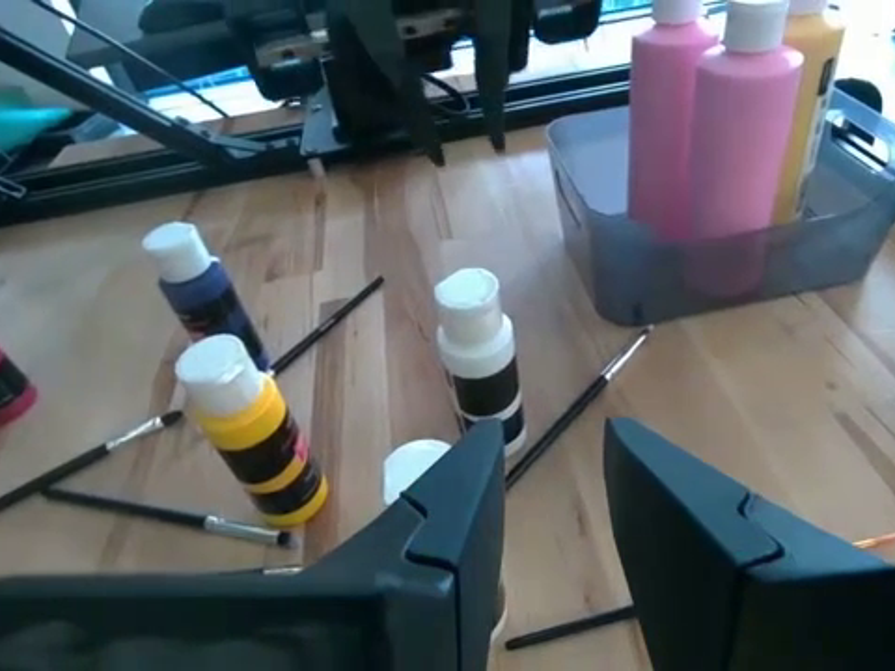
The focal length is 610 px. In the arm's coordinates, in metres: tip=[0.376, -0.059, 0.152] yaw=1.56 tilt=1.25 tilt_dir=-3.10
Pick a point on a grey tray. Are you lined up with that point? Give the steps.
Grey tray: at (646, 280)
Where the gripper would land, going straight down: below the image
Offset right in the image ~ 0.052 m
Offset up in the image ~ 0.211 m
Image right, in the arm's axes = (cos(yaw), sin(yaw)) = (cos(1.56), sin(1.56)) = (0.011, 1.000)
Image up, in the arm's axes = (-sin(yaw), cos(yaw)) = (-1.000, 0.011)
Move = offset right * image right + offset up * image up = 0.052 * (0.011, 1.000) + 0.211 * (-1.000, 0.011) = (-0.210, 0.054) m
Goal = tip + move = (0.376, -0.059) + (-0.210, 0.054) = (0.166, -0.005) m
Distance to move = sqrt((-0.210)**2 + 0.054**2) = 0.217 m
Lined up (within 0.02 m)? 0.217 >= 0.02, so no
